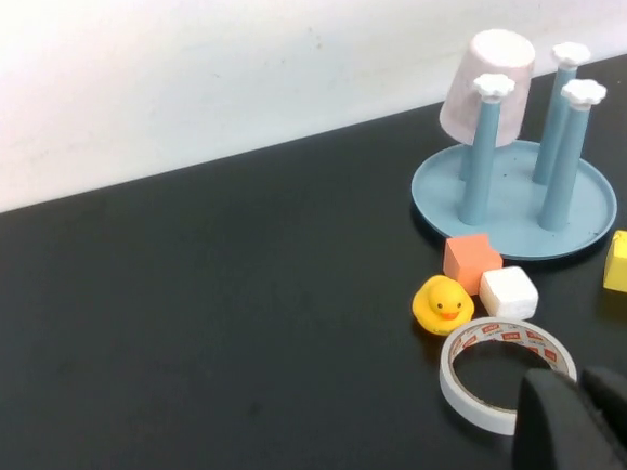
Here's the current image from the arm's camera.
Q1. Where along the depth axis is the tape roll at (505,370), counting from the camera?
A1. Approx. 19.2 inches

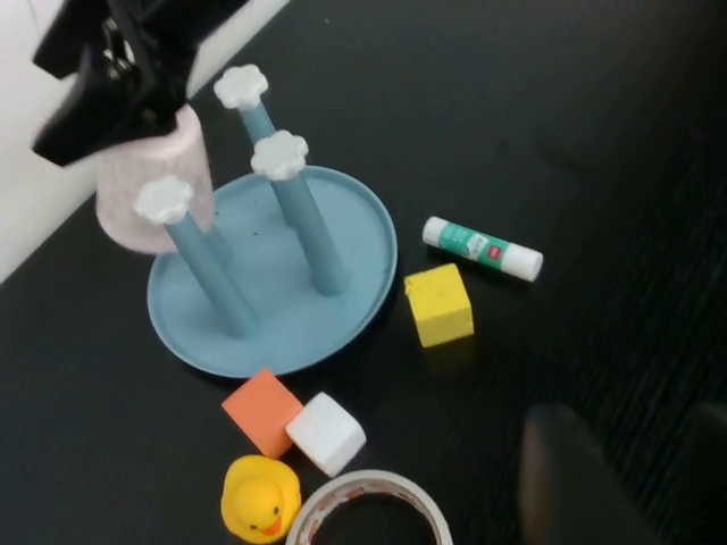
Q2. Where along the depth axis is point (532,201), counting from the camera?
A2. Approx. 21.2 inches

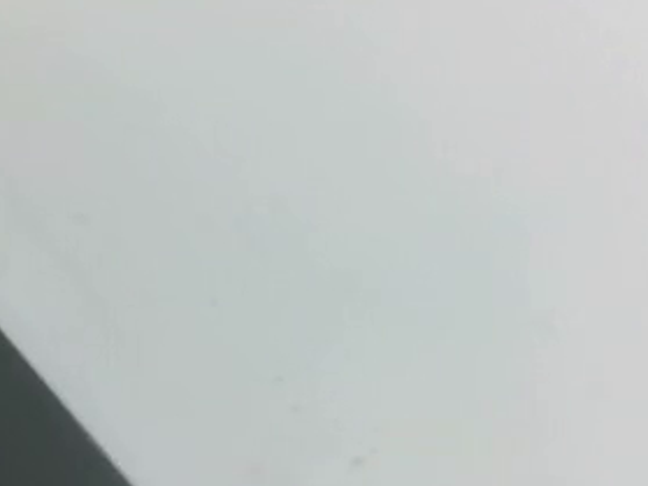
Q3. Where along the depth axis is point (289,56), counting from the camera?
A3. Approx. 23.6 inches

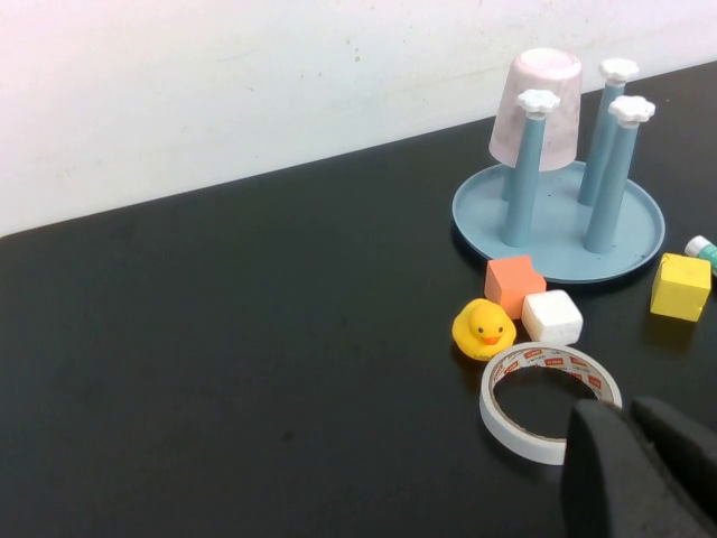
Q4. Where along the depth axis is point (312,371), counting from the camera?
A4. Approx. 19.8 inches

